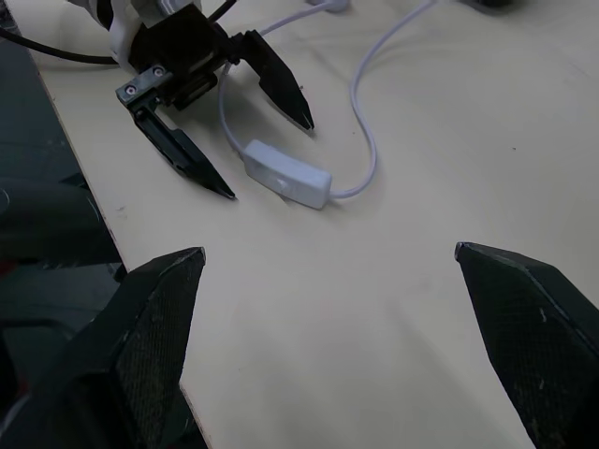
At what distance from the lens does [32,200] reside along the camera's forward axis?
37.0 centimetres

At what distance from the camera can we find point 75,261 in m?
0.440

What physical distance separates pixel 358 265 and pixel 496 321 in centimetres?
13.8

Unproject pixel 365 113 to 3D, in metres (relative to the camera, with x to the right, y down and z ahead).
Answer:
(0.052, -0.082, 0.272)

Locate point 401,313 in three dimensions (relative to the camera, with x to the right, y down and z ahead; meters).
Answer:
(0.059, 0.050, 0.205)

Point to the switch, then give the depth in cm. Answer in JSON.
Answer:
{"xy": [286, 173], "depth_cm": 21.7}

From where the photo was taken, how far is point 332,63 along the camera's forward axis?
0.964 feet

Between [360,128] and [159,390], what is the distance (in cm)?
23.3

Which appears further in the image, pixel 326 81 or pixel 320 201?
pixel 326 81

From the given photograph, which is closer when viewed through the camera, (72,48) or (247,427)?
(247,427)

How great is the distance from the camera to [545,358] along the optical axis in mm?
66

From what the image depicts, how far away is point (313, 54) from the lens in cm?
29.7

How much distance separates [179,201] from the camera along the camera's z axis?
0.232 meters

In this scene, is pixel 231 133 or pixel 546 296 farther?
pixel 231 133

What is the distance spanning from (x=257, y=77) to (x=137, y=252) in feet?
0.520

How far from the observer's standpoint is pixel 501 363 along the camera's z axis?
80 mm

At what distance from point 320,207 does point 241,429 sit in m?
0.129

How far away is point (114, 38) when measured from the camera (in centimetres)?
21.8
